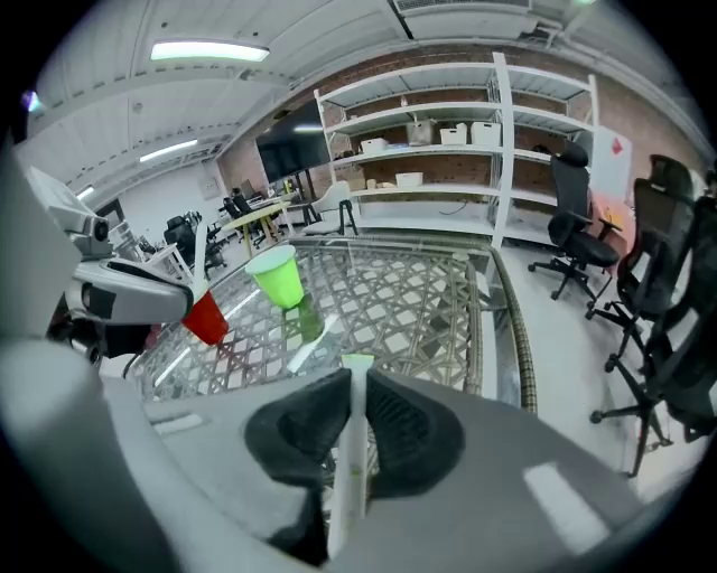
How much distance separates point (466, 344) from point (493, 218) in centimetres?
247.2

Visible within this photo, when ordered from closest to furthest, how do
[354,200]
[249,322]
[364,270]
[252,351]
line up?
[252,351] → [249,322] → [364,270] → [354,200]

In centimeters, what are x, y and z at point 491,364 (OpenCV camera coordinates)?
(13.4, 7.9, 13.8)

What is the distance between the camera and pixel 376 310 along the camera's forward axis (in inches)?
9.17

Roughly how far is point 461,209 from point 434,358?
2.54 metres

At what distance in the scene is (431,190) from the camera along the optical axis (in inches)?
62.60

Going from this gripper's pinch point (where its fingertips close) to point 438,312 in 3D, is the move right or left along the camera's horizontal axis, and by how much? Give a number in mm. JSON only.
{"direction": "right", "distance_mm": 111}

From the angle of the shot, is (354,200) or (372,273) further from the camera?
(354,200)

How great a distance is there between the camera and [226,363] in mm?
192

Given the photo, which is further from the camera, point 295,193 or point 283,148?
point 295,193

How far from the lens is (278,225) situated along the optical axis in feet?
12.20

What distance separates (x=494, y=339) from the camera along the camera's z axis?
0.16m

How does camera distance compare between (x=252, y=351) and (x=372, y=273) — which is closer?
(x=252, y=351)

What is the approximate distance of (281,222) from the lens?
3.66m

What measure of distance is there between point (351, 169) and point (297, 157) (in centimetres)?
97.5

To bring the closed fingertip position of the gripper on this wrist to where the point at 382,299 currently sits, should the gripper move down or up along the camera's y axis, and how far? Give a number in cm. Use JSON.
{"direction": "up", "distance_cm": 3.5}

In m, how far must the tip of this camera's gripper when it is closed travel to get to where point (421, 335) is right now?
0.11

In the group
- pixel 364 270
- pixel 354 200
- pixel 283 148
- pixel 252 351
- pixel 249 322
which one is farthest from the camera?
pixel 354 200

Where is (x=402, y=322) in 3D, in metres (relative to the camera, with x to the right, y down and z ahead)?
(0.055, 0.045, 0.207)

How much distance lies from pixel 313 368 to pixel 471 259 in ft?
1.05

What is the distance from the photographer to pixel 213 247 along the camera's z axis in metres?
2.37

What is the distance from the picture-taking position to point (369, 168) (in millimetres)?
2255

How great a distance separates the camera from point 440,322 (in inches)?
7.68

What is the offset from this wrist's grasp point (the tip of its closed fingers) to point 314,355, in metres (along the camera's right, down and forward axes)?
(-0.047, 0.028, 0.084)

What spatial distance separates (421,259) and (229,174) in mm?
6126

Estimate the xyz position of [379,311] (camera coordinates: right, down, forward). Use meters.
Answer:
(0.027, 0.034, 0.230)

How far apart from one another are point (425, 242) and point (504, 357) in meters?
0.28
